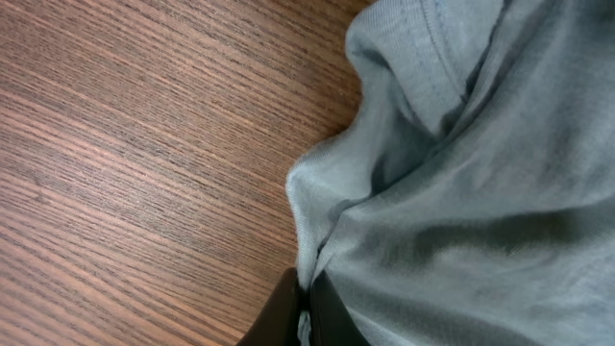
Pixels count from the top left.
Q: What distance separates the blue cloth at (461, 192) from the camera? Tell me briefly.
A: From the lens, the blue cloth at (461, 192) is about 9.0cm away.
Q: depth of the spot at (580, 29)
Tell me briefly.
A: The depth of the spot at (580, 29) is 7.8cm.
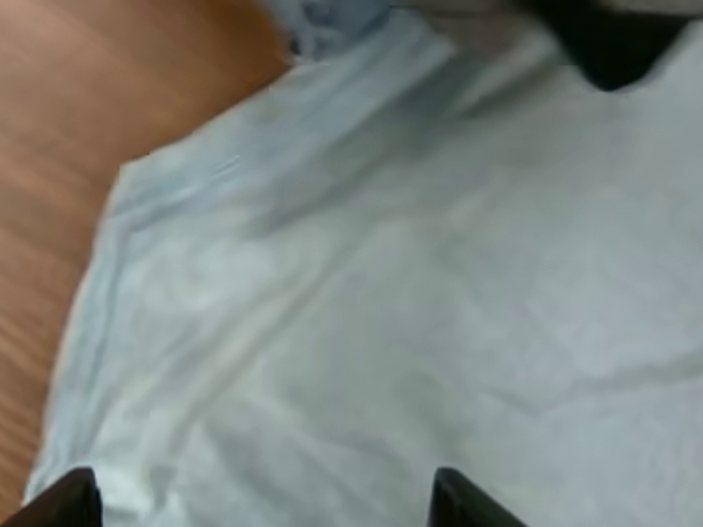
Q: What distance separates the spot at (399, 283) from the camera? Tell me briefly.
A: From the lens, the spot at (399, 283) is about 22.4cm away.
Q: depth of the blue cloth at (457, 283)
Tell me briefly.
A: The depth of the blue cloth at (457, 283) is 23.0cm.
